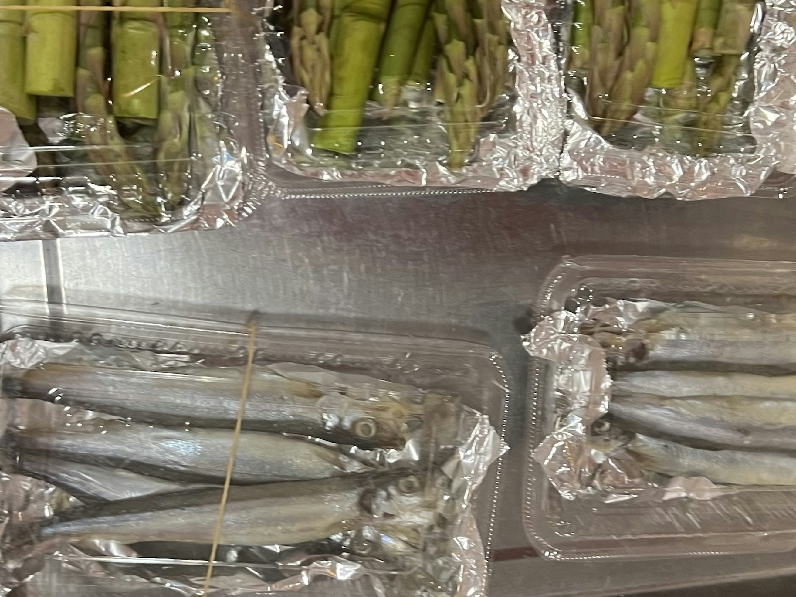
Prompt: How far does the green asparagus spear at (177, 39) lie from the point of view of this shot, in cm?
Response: roughly 34.3 cm

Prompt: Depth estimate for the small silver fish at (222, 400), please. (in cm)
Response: roughly 37.0 cm

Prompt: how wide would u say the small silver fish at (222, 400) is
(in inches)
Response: roughly 0.8 in

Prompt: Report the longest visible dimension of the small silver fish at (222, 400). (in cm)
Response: roughly 14.5 cm

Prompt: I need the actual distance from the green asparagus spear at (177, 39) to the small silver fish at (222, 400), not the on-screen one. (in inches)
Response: roughly 4.8 in

